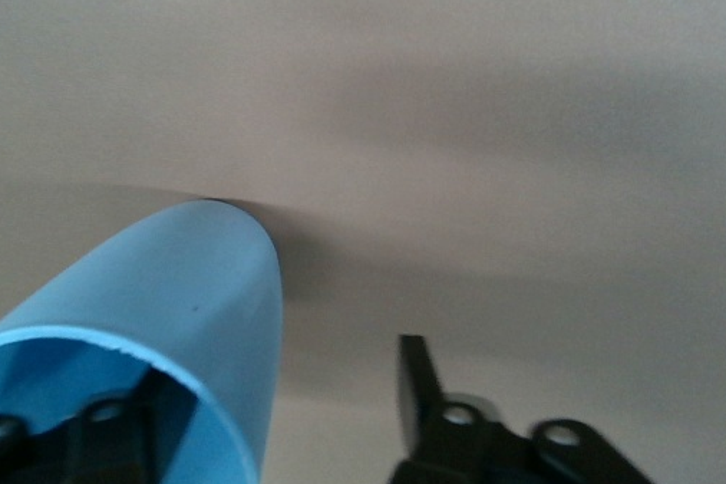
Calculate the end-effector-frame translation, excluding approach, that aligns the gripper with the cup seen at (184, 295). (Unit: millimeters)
left: 28, then up: 29
